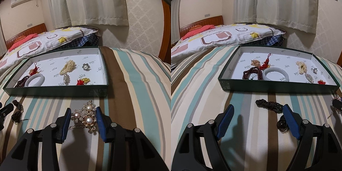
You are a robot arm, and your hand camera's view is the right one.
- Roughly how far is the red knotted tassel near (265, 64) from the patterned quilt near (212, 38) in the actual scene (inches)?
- About 21.6 inches, straight-line.
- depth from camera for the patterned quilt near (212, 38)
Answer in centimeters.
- About 48.8 centimeters.
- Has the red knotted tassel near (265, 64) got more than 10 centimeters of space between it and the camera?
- Yes
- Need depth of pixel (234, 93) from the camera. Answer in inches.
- Depth: 6.5 inches.
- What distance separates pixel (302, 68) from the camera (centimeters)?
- About 22.7 centimeters from the camera.
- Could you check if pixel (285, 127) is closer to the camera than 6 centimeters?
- No
